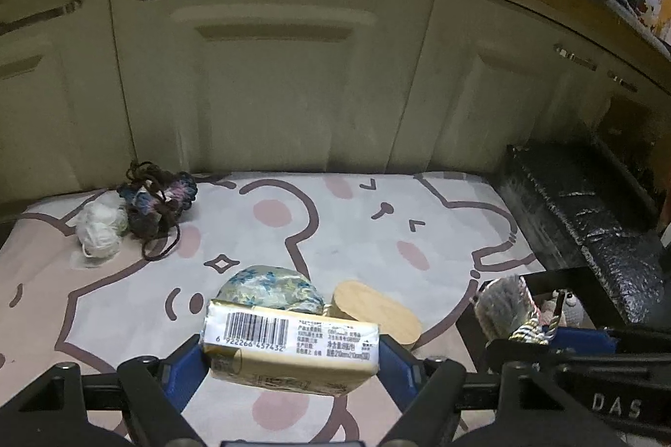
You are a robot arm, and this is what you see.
Sweeping across the picture rightward, which of the blue-green brocade pouch or the white yarn ball gets touched last? Format: JSON
=> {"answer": "the blue-green brocade pouch"}
Consider two statements: the white yarn ball is to the right of the blue-green brocade pouch, and the white yarn ball is to the left of the blue-green brocade pouch. Which statement holds, the first claim or the second claim? Format: JSON
=> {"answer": "the second claim"}
